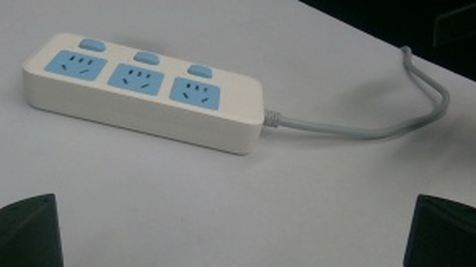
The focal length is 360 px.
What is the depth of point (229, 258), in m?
0.192
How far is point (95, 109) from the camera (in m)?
0.242
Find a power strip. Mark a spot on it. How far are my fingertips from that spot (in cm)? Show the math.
Where the fingertips would meet: at (230, 206), depth ≈ 11.4 cm
Power strip: at (105, 82), depth ≈ 23.8 cm
Ahead = object depth - fingertip depth = 23.8 - 11.4 = 12.4 cm
Right of the fingertips ≈ -7.4 cm
Down from the fingertips ≈ -7.5 cm
Straight-line distance = sqrt(ahead^2 + right^2 + down^2) = sqrt(12.4^2 + (-7.4)^2 + (-7.5)^2) = 16.3 cm
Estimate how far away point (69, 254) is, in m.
0.174
